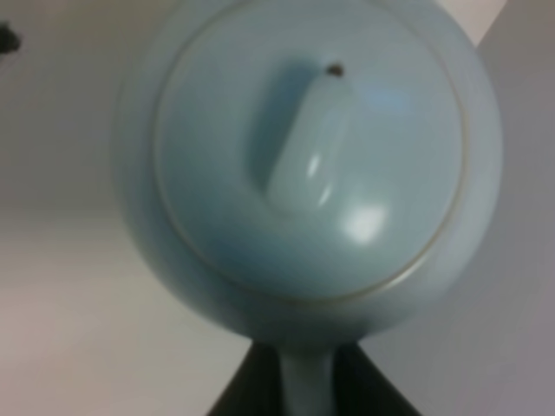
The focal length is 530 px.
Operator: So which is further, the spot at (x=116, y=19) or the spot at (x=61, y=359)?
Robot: The spot at (x=61, y=359) sits farther back.
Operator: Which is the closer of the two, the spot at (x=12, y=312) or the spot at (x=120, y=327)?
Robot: Pretty sure it's the spot at (x=12, y=312).
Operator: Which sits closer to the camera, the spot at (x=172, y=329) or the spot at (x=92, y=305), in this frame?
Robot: The spot at (x=92, y=305) is closer to the camera.
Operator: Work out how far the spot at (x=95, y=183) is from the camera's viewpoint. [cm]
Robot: Depth: 19.3 cm.
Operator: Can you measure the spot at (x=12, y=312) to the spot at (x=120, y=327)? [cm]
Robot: Just about 5.5 cm.
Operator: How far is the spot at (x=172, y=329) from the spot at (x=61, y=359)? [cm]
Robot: About 5.6 cm, straight-line.
